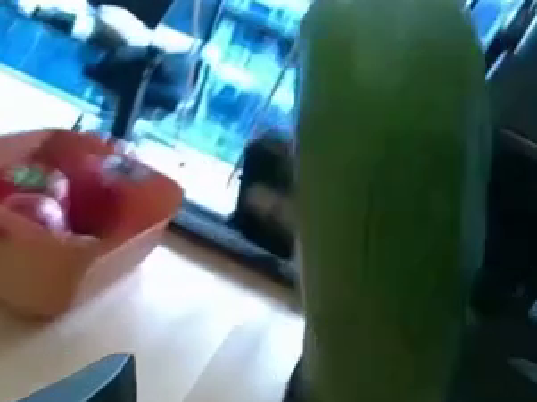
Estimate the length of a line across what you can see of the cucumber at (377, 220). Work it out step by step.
Physical size ≈ 3.8 cm
Edges: (297, 218), (484, 224)
Apparent size = √((484 - 297)² + (224 - 218)²) = 187 px
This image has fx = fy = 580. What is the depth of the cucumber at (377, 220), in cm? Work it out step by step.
Distance from the camera = focal length × physical size / apparent size = 580 × 3.8 / 187 = 11.8 cm
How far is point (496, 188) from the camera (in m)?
0.20
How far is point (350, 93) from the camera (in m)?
0.10
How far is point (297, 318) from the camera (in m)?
0.55
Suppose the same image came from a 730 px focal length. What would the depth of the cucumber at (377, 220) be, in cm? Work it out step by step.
Distance from the camera = focal length × physical size / apparent size = 730 × 3.8 / 187 = 14.8 cm
